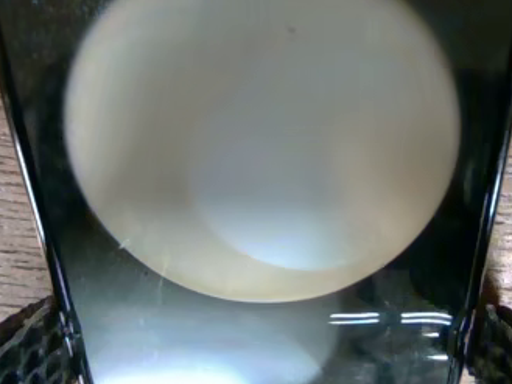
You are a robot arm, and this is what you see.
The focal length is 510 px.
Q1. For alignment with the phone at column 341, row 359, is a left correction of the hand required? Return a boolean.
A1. false

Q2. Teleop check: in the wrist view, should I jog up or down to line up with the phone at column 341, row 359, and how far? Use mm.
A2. 8 down

